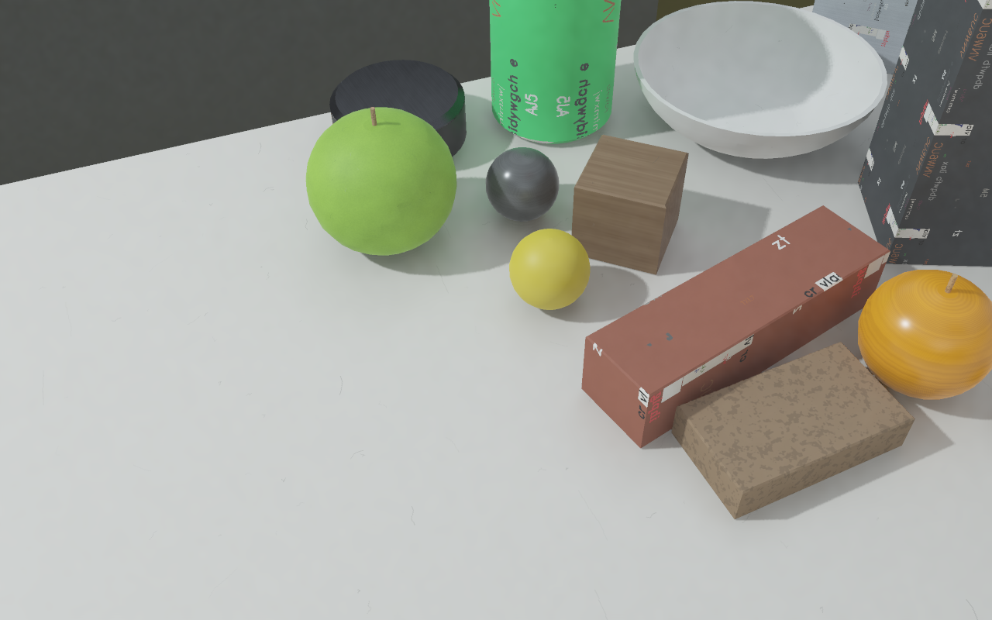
distance camera the surface at [878, 211]
A) 1.411 meters
B) 0.544 meters
C) 0.876 meters
D) 0.338 meters
-> B
Is the bowl at [758, 77] nearer the camera than the ball at [522, 184], or is it the reverse?
A) the ball
B) the bowl
-> A
How far off is the cube at [628, 202] from whoever took this picture?
A) 1.684 meters
B) 0.500 meters
C) 3.091 meters
D) 0.917 meters
-> B
Is the distance from the camera to the surface at [862, 57] smaller than the distance from the camera to the box at [790, 428]?
A) Yes
B) No
-> B
Give the depth of the surface at [806, 618] relative to the camera.
A) 0.709 meters
B) 0.389 meters
C) 0.117 meters
D) 0.213 meters
-> B
